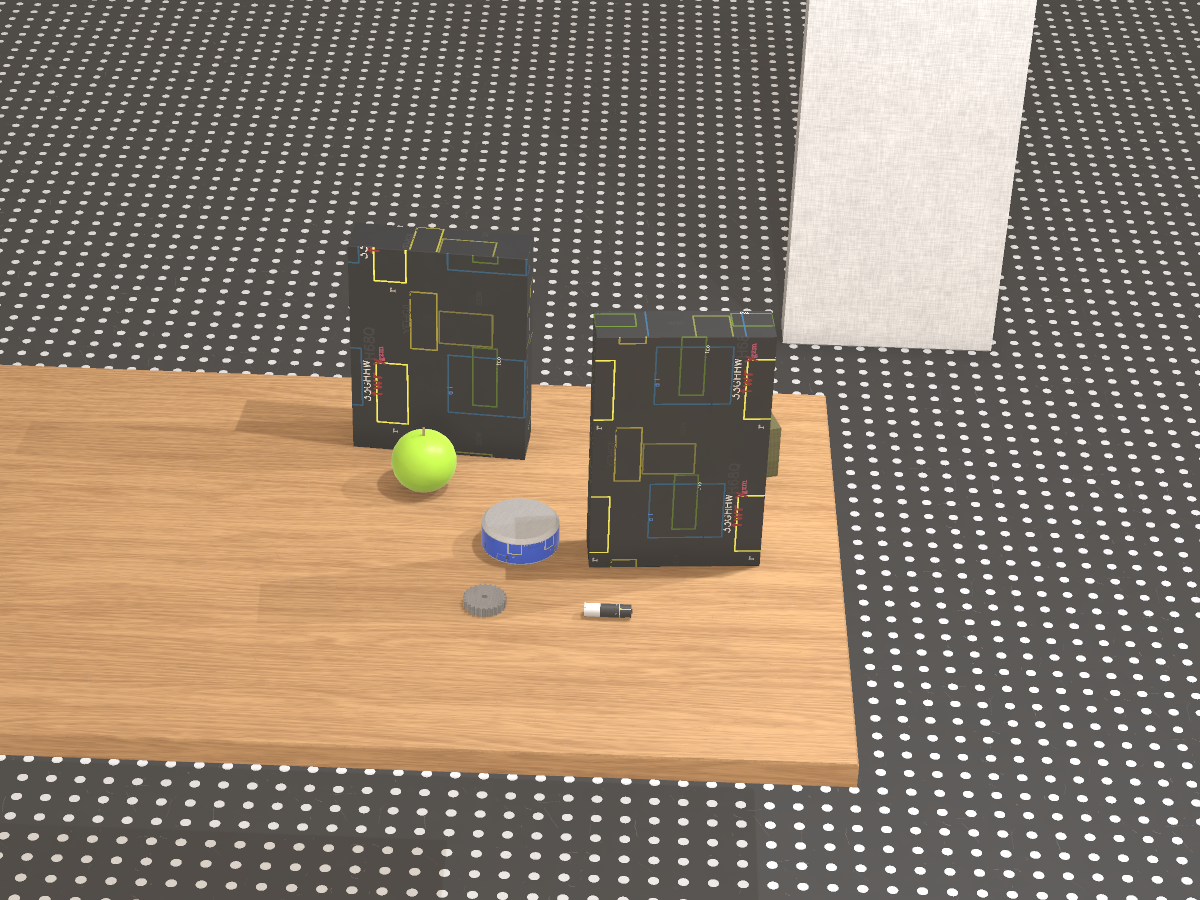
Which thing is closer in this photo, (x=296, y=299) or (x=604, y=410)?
(x=604, y=410)

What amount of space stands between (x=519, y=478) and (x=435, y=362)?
6.43 inches

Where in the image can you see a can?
(520,531)

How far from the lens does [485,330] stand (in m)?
2.85

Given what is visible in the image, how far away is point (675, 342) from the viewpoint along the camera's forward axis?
2623 millimetres

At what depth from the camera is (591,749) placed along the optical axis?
252.3cm

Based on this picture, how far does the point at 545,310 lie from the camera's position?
4.69 meters

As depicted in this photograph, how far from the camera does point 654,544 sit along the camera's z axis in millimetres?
2762

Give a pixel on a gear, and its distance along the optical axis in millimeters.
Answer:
(484, 600), 2703 millimeters

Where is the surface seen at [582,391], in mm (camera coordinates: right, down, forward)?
(-21, -70, 3072)

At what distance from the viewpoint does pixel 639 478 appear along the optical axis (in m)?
2.71

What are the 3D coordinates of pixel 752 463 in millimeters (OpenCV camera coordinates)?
(161, 14, 2711)

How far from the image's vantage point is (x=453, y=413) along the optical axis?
2920 millimetres

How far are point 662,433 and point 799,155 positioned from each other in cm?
180.4

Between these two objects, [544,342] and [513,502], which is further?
[544,342]

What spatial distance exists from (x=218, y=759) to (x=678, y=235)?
2.57 m

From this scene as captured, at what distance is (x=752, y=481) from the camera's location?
2.72 metres

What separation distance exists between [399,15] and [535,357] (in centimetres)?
149.1

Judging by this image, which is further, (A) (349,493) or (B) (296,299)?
(B) (296,299)
